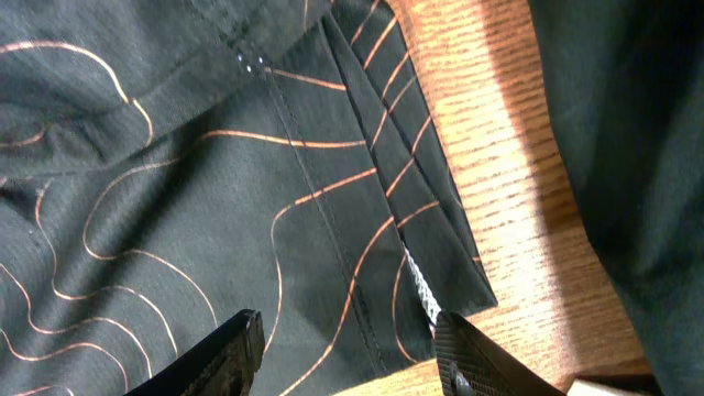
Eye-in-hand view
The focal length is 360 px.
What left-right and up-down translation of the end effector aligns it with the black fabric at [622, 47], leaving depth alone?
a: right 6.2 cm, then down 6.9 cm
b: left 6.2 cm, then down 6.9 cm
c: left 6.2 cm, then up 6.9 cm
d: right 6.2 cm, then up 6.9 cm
d
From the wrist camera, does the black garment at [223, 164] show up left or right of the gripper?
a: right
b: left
b
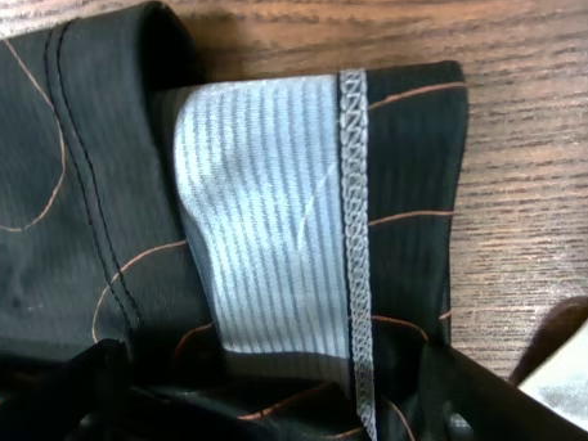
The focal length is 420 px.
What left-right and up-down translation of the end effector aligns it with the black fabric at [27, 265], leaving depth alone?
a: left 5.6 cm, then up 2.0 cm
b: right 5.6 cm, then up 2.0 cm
a
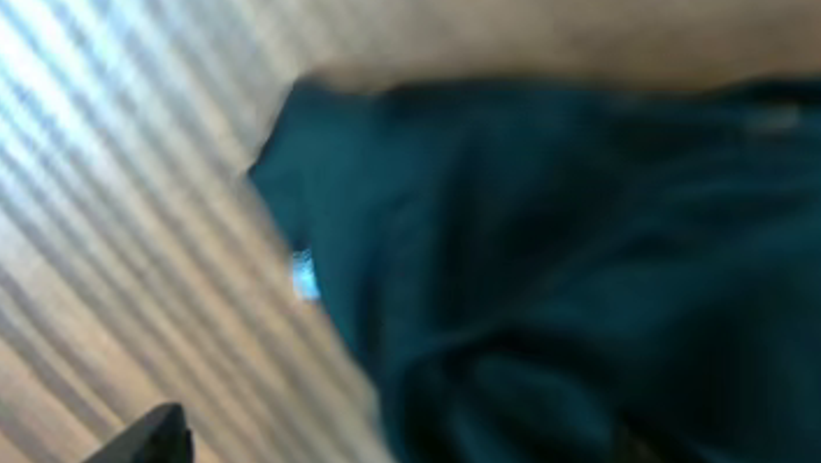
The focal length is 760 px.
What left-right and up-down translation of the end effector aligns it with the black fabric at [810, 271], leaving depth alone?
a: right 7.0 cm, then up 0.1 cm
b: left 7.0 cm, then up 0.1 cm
a
